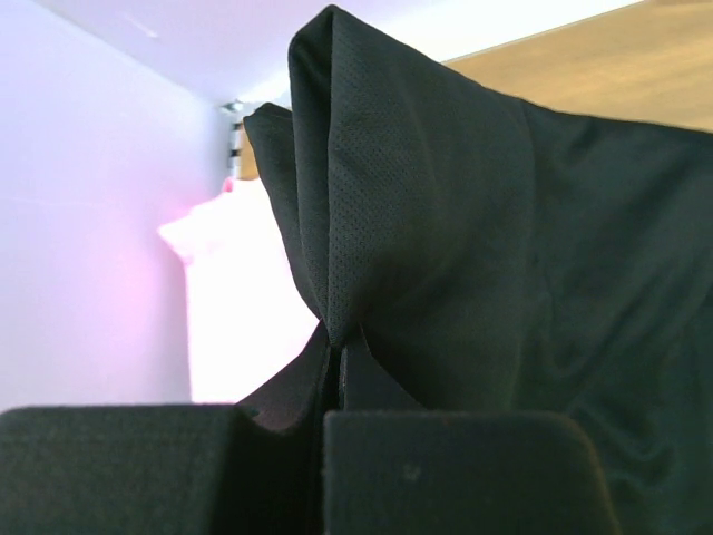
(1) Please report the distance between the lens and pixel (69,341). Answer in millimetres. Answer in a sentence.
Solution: The distance between the lens and pixel (69,341) is 332 millimetres.
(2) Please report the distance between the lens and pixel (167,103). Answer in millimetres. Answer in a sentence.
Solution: The distance between the lens and pixel (167,103) is 417 millimetres.
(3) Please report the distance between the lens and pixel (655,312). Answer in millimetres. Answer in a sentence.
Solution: The distance between the lens and pixel (655,312) is 199 millimetres.
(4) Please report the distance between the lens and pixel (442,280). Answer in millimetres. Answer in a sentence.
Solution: The distance between the lens and pixel (442,280) is 158 millimetres.
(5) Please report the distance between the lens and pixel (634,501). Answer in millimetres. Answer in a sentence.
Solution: The distance between the lens and pixel (634,501) is 188 millimetres.
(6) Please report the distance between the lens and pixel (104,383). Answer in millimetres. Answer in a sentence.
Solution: The distance between the lens and pixel (104,383) is 352 millimetres.
